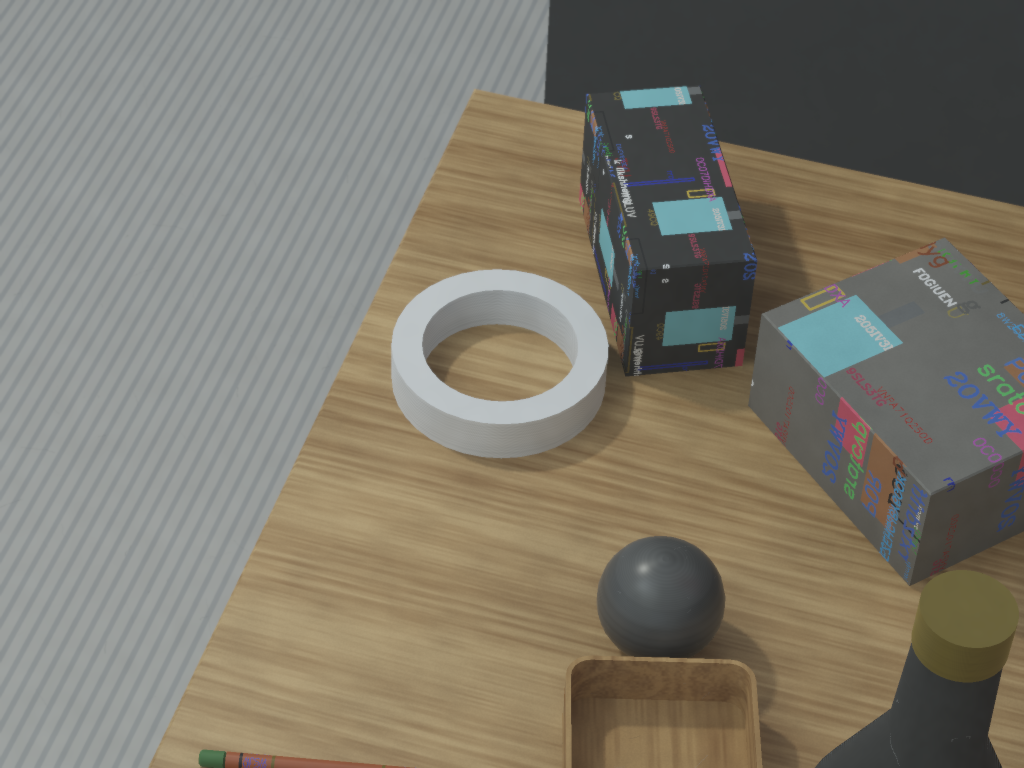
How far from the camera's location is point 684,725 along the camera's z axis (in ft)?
3.563

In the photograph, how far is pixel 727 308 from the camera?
3.968ft

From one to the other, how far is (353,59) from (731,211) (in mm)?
1450

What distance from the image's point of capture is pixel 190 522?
2.168 metres

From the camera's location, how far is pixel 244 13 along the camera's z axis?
8.724 feet

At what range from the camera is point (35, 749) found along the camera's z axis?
1999 mm

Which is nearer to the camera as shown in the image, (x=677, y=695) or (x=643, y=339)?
(x=677, y=695)

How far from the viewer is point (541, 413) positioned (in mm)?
1182

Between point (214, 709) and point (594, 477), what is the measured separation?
0.719 feet

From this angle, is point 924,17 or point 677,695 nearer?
point 677,695

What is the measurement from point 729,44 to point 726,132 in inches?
2.81

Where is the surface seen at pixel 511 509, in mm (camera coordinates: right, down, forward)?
(0, 59, 1172)

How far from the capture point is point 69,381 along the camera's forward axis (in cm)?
227.9

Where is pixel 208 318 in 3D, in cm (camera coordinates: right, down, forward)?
(-28.5, -6.1, 234.1)

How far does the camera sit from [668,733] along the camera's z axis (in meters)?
1.083

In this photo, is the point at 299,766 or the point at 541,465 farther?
the point at 541,465

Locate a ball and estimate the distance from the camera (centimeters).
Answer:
[660, 598], 107.3 centimeters

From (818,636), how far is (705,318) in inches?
6.89
